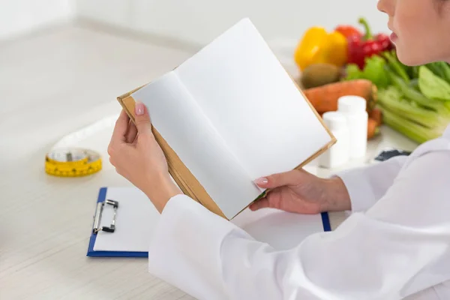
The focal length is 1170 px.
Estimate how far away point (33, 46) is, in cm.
236.7
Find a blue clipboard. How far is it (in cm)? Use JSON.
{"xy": [145, 255], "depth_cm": 145.8}
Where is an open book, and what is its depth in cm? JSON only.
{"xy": [230, 121], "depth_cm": 146.6}
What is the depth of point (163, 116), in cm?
142.7
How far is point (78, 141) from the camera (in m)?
1.81
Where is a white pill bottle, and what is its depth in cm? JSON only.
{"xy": [355, 123], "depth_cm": 175.2}
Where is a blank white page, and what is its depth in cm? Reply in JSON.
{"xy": [253, 101], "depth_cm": 149.1}
